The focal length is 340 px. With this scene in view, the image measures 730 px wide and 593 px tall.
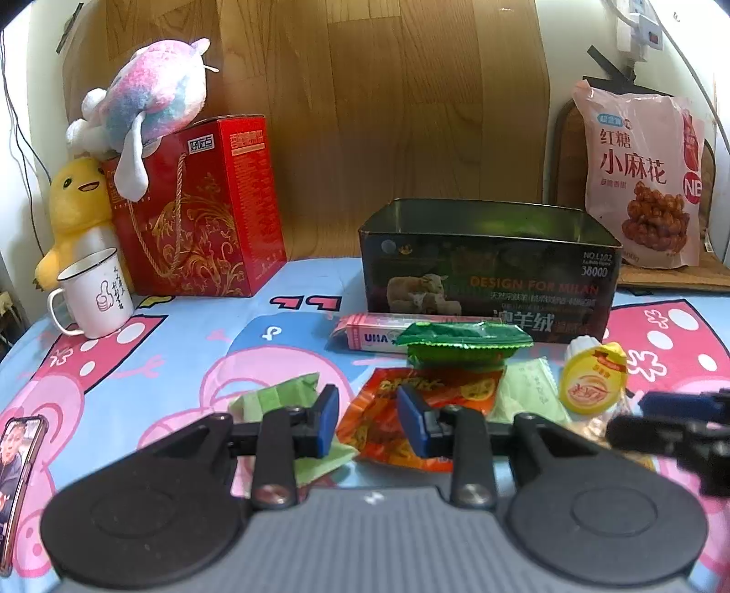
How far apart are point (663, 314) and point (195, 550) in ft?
1.288

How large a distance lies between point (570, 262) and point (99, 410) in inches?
15.37

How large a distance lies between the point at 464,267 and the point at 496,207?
0.127m

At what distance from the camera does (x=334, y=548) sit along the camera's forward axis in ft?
0.151

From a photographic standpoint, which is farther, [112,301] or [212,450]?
[112,301]

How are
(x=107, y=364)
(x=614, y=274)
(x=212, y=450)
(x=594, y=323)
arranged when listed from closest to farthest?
(x=212, y=450) < (x=614, y=274) < (x=594, y=323) < (x=107, y=364)

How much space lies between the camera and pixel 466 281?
246 millimetres

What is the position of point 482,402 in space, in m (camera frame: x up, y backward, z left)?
(-0.046, -0.165, -0.056)

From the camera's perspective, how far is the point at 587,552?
37 millimetres

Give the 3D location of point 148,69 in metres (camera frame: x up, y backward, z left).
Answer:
(0.261, -0.229, 0.240)

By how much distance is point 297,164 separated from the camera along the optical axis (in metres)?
0.404

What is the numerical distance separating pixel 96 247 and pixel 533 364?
0.500 meters

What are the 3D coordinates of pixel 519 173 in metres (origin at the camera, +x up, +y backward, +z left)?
(0.188, -0.398, -0.195)

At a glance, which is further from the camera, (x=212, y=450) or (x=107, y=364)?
(x=107, y=364)

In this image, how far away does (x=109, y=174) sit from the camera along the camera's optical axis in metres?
0.309

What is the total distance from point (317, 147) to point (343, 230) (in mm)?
120

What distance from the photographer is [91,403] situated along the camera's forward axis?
0.215m

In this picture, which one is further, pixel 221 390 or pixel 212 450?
pixel 221 390

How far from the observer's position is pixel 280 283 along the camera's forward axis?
1.238ft

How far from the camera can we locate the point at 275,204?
15.56 inches

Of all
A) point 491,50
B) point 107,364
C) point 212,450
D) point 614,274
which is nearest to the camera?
point 212,450

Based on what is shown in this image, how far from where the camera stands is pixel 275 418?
0.308 ft

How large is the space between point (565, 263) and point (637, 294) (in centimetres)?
17.3
